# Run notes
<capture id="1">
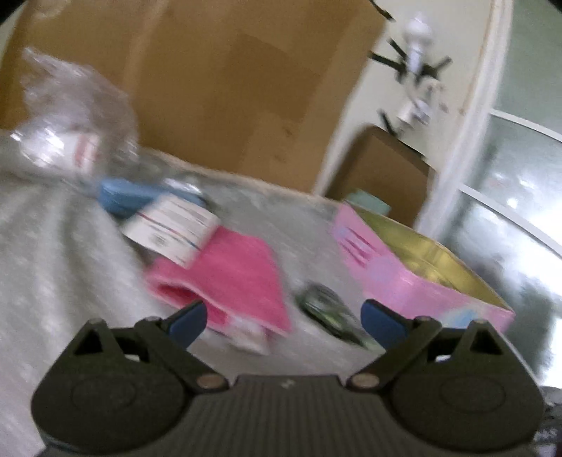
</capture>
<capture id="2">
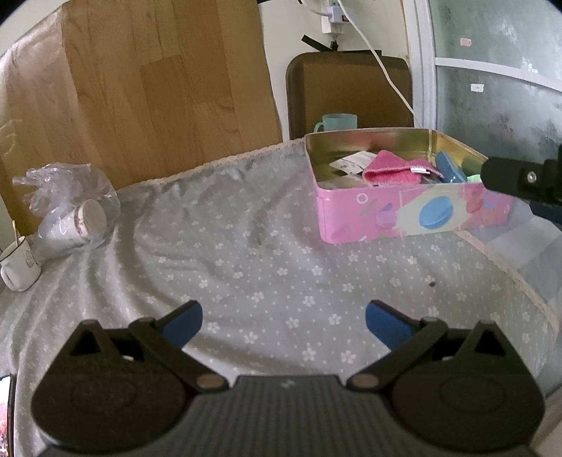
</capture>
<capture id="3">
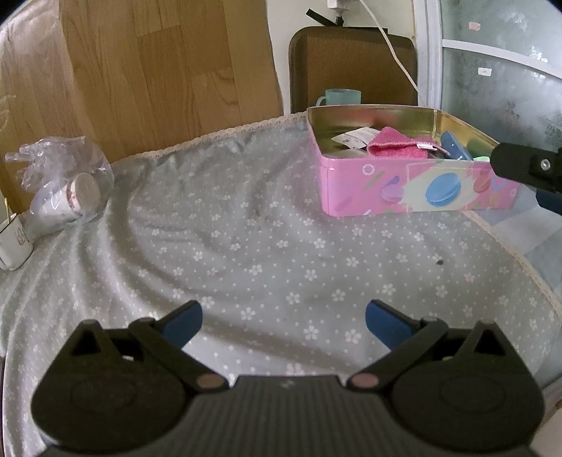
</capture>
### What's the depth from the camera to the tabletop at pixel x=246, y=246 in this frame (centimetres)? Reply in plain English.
Roughly 26.7 cm.

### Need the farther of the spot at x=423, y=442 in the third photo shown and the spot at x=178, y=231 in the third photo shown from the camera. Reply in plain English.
It's the spot at x=178, y=231 in the third photo shown.

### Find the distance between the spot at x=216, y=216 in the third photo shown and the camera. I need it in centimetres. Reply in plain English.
It's roughly 31.7 cm from the lens.

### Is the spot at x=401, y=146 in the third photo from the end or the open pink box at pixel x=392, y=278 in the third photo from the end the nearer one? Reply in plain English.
The open pink box at pixel x=392, y=278 in the third photo from the end, by the look of it.

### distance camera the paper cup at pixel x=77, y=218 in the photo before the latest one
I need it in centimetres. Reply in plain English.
Its depth is about 36.9 cm.

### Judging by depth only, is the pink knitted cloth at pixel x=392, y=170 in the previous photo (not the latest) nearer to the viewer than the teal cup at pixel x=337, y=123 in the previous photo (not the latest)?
yes

